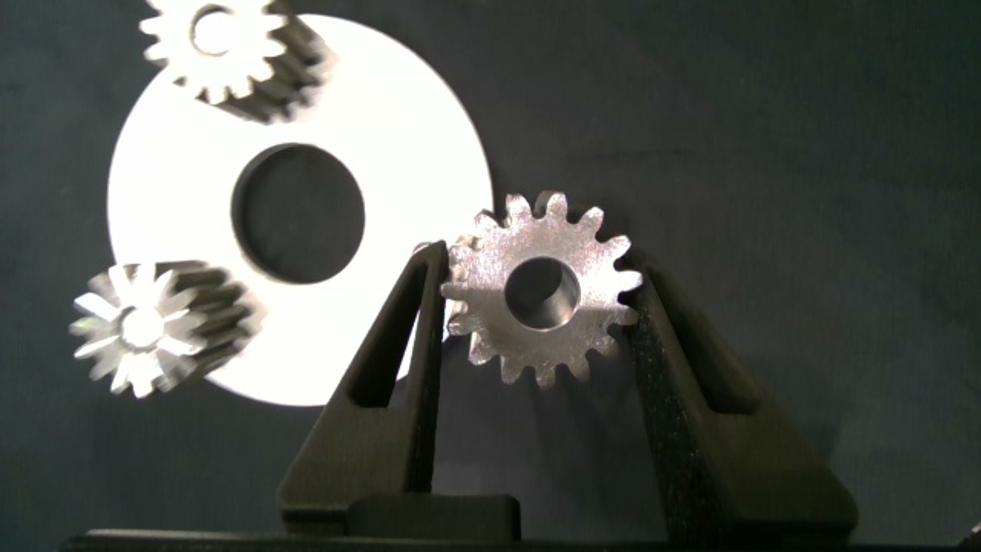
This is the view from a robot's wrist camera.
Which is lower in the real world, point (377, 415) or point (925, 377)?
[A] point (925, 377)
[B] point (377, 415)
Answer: [A]
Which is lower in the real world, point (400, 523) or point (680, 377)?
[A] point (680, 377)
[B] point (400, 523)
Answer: [A]
